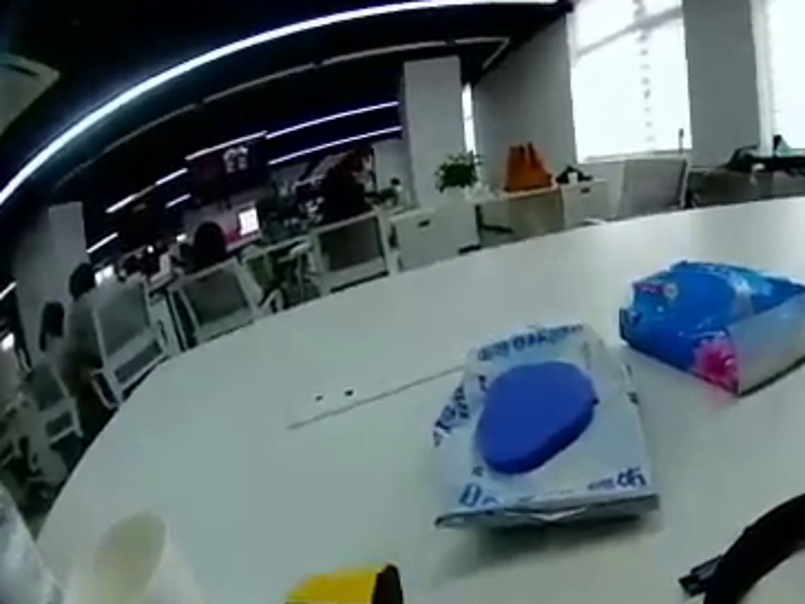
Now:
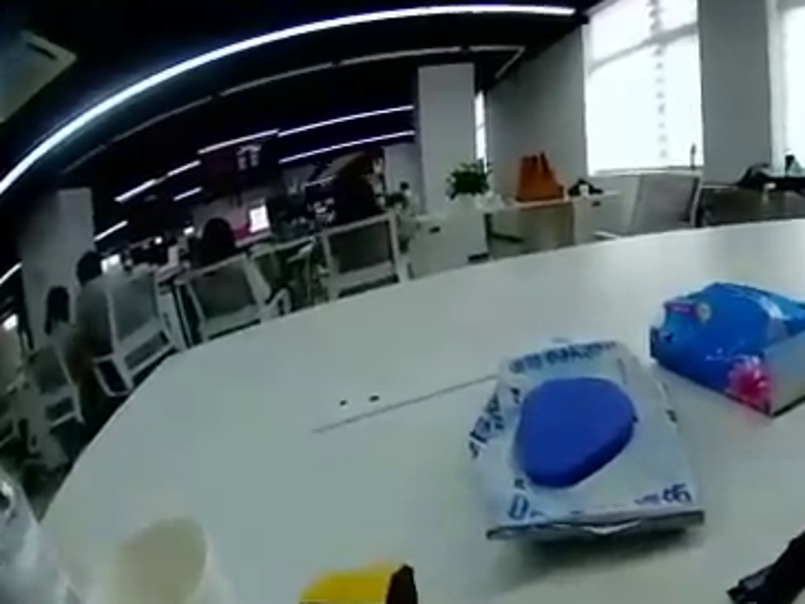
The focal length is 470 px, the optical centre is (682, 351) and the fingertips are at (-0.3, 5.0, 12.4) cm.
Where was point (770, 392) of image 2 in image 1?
[737, 370]
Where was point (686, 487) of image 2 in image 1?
[641, 471]
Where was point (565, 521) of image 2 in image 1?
[514, 508]
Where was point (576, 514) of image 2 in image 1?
[525, 501]
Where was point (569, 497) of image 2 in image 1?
[523, 483]
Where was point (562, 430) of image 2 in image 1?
[523, 416]
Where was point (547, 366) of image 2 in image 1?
[514, 352]
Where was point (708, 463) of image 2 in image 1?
[666, 445]
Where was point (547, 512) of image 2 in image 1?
[499, 498]
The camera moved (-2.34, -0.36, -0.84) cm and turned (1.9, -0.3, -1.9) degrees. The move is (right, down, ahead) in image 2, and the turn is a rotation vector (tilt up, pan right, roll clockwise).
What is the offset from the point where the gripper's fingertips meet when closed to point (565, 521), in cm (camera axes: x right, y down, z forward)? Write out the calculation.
Same point in image 1: (514, 508)
Lens distortion: too large to triangulate
Depth by eye ≈ 19.9 cm
Right of the camera ≈ -5.3 cm
Down from the camera ≈ 7.7 cm
From the fingertips = (right, down, depth) − fingertips = (-5.3, 7.7, 19.9) − (-0.3, 5.0, 12.4) = (-5.0, 2.7, 7.5) cm
Between the fingers? no
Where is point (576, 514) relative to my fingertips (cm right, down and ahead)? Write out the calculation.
Same point in image 1: (525, 501)
Lens distortion: too large to triangulate
Depth by eye ≈ 20.5 cm
Right of the camera ≈ -4.9 cm
Down from the camera ≈ 7.6 cm
From the fingertips = (right, down, depth) − fingertips = (-4.9, 7.6, 20.5) − (-0.3, 5.0, 12.4) = (-4.6, 2.6, 8.1) cm
Between the fingers? no
